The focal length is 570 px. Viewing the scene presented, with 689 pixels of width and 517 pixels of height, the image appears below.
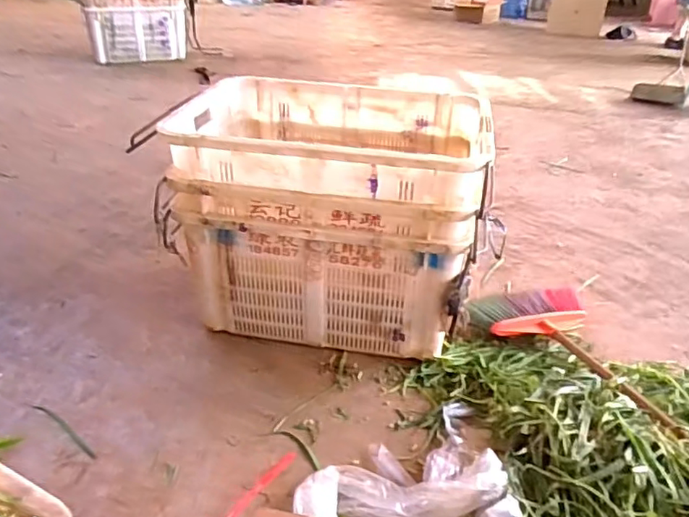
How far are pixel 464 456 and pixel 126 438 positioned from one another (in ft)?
2.168

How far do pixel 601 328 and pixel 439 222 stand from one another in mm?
635

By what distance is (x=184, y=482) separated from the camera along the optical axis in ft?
3.450

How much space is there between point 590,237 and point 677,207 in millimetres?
439

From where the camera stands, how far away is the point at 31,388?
3.998 ft

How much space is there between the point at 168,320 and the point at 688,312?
4.508 feet

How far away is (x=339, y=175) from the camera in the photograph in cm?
110.2

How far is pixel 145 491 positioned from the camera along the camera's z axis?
3.387 ft

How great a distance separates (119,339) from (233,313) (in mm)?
289

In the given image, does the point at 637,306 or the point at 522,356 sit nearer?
the point at 522,356

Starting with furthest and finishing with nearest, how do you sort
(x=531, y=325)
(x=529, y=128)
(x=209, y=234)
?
(x=529, y=128) → (x=531, y=325) → (x=209, y=234)

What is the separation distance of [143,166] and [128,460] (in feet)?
4.326

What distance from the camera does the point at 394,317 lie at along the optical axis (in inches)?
49.96

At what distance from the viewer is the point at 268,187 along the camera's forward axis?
1.131 metres

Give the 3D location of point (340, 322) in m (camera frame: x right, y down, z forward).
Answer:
(-0.009, 0.148, 1.313)

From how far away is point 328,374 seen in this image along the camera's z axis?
129.4 cm

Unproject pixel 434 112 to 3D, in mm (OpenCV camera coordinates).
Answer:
(225, -363, 1413)

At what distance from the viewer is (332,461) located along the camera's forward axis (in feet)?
3.599

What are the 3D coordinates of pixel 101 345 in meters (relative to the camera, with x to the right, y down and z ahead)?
(-0.582, 0.209, 1.358)

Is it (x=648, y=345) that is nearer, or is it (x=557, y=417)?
(x=557, y=417)

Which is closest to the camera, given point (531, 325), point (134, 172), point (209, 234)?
point (209, 234)

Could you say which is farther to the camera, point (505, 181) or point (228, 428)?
point (505, 181)

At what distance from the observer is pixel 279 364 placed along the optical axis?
51.93 inches
